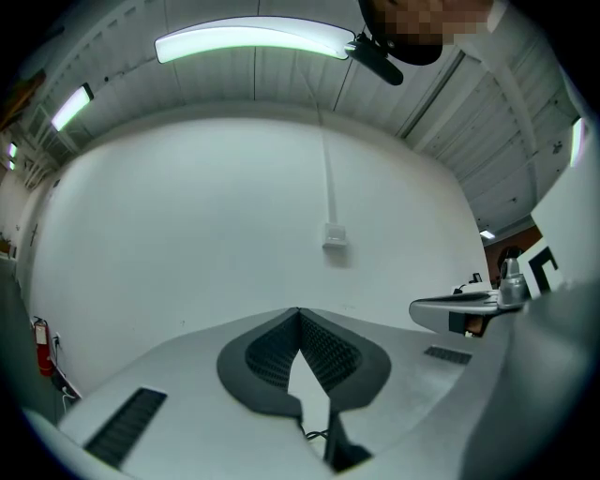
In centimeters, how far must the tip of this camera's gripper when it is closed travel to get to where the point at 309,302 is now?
38.3

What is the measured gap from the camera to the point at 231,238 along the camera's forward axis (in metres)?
0.483

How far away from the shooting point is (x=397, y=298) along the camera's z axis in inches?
20.32

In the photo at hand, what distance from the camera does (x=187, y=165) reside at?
21.81 inches

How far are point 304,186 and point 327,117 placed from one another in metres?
0.818

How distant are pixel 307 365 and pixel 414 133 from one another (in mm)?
2047

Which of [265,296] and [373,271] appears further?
[373,271]

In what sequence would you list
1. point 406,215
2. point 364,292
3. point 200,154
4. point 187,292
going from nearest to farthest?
1. point 187,292
2. point 364,292
3. point 200,154
4. point 406,215

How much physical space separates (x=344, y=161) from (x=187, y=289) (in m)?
0.952

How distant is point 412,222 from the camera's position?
682mm

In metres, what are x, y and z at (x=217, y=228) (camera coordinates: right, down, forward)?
(-0.309, -0.043, 0.486)

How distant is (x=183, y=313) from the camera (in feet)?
1.205

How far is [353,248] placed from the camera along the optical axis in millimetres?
555

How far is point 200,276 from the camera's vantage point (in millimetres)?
421

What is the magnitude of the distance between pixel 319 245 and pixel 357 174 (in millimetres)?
489

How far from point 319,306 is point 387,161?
1.039 metres

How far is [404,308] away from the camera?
0.505 m

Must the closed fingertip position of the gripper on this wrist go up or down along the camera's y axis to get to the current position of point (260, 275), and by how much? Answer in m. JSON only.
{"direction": "down", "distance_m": 0.067}

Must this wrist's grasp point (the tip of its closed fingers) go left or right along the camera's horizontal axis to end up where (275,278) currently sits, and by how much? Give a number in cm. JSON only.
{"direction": "left", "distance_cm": 9.3}

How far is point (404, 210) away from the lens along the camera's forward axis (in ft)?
2.300

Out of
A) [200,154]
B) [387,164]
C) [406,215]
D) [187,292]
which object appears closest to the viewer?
[187,292]

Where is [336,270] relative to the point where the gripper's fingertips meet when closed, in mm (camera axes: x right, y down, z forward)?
(125, 62, 402)

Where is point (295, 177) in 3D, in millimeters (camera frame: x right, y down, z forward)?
(-21, -289, 625)

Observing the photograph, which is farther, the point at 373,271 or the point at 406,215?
the point at 406,215

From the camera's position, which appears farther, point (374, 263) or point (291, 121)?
point (291, 121)

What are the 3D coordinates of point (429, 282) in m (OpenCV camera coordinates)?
(0.685, 0.228, 0.578)

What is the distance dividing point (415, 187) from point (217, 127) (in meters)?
1.405
